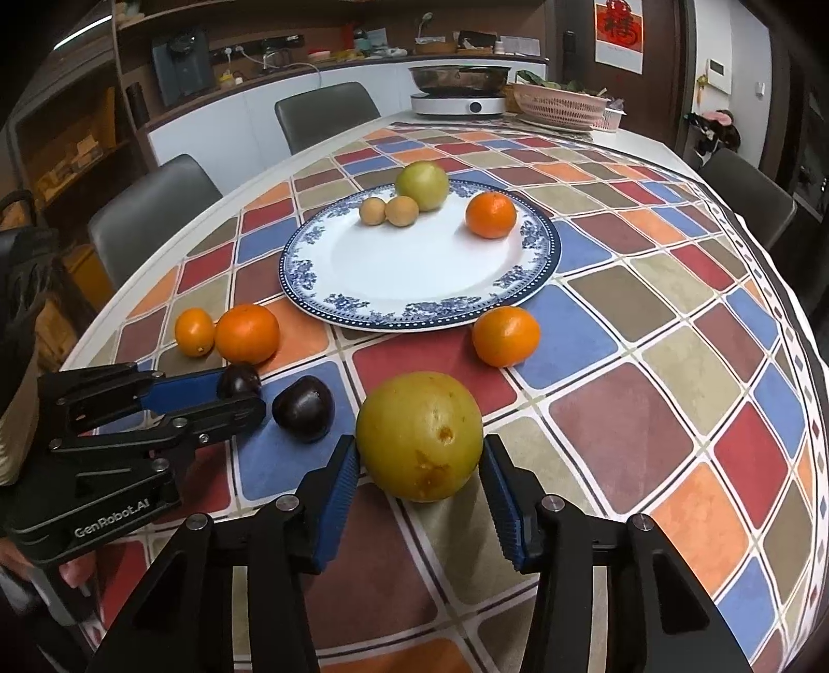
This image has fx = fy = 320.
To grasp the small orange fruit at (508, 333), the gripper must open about 1.3 inches.
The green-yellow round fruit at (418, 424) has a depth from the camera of 3.9 inches.
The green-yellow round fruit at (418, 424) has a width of 1.7 inches.
